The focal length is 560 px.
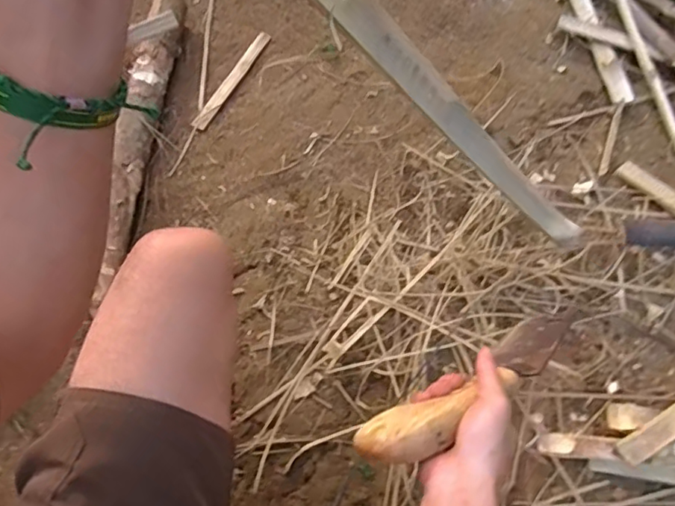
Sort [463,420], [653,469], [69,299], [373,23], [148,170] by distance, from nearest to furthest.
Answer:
[69,299] → [373,23] → [463,420] → [653,469] → [148,170]

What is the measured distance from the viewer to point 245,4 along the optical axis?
3.724 feet

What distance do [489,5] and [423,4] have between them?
0.13m

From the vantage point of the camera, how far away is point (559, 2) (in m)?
1.12

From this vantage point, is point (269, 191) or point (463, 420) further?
point (269, 191)

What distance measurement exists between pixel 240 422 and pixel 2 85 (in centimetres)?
63.5

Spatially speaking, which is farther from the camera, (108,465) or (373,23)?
(108,465)

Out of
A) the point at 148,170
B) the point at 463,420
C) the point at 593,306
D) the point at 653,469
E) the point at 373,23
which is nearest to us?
the point at 373,23

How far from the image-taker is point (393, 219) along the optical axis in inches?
36.01

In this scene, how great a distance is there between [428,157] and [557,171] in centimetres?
22.5

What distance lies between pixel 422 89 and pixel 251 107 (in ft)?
2.14

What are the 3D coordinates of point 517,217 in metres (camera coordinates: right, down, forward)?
(0.299, -0.059, 0.925)

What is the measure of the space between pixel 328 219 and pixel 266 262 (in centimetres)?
12.3

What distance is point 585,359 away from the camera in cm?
82.2

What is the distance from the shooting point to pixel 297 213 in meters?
0.93

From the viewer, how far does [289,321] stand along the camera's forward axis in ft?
2.80

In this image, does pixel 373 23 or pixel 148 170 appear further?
pixel 148 170

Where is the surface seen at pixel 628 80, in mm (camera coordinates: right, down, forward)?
(542, -321, 1032)

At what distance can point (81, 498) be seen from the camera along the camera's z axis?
1.598 feet

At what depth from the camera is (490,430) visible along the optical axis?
423 mm

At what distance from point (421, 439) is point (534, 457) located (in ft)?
1.39

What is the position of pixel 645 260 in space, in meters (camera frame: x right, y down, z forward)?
(0.491, 0.011, 0.881)

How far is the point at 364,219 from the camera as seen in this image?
0.91 metres
